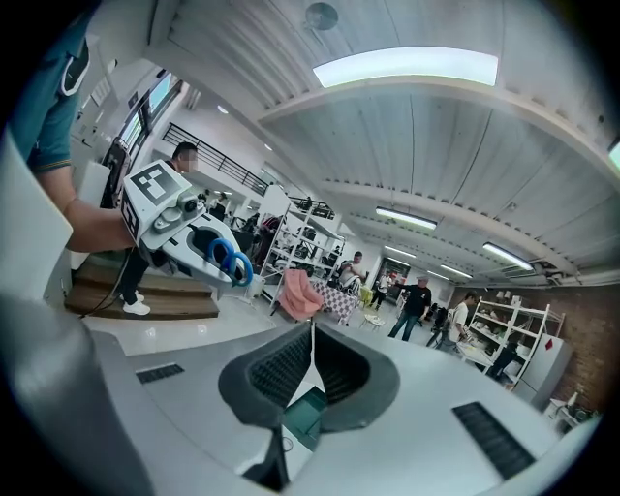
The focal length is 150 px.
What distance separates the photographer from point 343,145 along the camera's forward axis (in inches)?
124.35

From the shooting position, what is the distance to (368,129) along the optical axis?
7.775ft

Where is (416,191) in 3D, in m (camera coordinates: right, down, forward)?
(2.973, -1.594, 3.466)

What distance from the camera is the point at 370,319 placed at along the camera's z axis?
4096 millimetres

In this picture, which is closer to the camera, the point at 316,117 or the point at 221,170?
the point at 316,117

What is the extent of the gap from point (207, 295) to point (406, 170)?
5.727m

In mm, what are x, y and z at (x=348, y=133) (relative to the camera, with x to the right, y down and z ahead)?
(829, -2534, 2702)

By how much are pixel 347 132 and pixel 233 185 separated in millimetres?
11583

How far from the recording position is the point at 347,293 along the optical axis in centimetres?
438.1

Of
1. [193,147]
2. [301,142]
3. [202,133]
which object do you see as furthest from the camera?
[202,133]

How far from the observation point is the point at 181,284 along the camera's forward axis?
273.8cm

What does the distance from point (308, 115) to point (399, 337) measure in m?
8.362

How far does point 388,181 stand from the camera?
3.716 meters

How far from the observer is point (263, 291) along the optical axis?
15.257 ft

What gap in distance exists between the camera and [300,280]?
4472mm

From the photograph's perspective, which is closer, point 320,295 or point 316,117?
point 316,117

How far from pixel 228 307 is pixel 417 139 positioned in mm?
5600

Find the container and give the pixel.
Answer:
[303,418]
